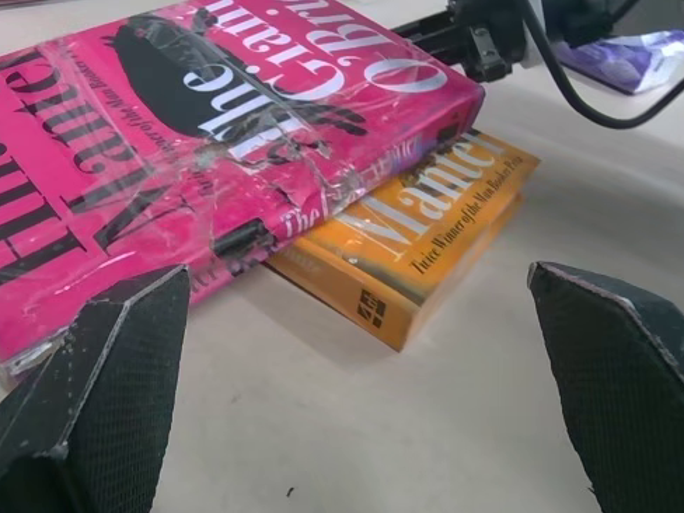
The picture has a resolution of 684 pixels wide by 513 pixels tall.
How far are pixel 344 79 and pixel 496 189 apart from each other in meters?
0.093

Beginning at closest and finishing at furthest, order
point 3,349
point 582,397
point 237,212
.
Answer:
1. point 582,397
2. point 3,349
3. point 237,212

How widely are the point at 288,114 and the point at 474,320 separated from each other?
0.117 metres

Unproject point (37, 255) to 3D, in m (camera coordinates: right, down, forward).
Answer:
(-0.093, 0.000, 0.163)

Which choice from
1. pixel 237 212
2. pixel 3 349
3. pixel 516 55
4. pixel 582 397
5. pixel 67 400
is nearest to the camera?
pixel 67 400

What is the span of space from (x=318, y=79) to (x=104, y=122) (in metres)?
0.095

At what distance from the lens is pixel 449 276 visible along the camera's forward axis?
0.728 ft

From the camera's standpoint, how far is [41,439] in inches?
2.20

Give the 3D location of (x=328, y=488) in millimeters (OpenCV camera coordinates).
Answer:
(-4, 69, 165)

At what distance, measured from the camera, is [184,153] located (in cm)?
20.5

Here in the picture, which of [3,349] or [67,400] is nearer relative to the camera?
[67,400]

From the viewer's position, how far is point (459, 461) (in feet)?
0.598

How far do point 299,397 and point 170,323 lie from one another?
10.5 cm

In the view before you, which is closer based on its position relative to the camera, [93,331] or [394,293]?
[93,331]

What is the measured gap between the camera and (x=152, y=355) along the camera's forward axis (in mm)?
81

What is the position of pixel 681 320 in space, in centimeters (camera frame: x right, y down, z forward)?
(4.4, 0.8, 7.3)

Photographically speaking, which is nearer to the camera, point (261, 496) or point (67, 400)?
point (67, 400)

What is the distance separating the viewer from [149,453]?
0.079 m

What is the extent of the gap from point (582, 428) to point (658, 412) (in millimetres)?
20

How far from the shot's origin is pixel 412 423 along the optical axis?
0.190 meters

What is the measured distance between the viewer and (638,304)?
2.95 inches

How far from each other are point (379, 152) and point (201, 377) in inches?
4.39

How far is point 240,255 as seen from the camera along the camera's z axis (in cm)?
18.7
